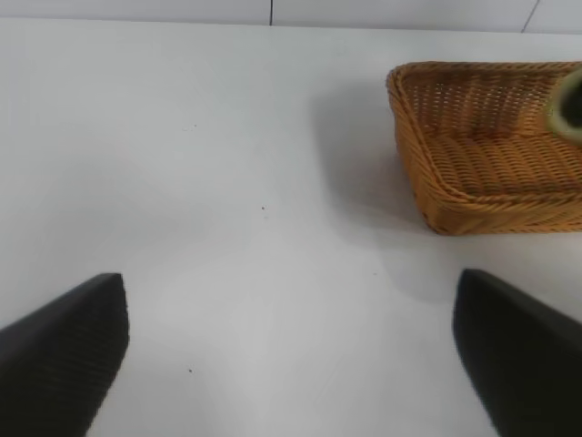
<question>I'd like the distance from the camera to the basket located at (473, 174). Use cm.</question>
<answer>50.0</answer>
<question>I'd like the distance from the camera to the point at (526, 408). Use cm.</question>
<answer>9.2</answer>
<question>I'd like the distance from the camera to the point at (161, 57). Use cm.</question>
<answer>60.6</answer>
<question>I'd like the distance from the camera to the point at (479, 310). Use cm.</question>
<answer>11.0</answer>
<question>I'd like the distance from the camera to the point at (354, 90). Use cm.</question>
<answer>59.4</answer>
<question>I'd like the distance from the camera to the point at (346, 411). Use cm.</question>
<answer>36.3</answer>
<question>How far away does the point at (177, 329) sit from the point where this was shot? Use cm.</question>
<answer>39.0</answer>
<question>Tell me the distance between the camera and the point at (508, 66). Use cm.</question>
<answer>50.3</answer>
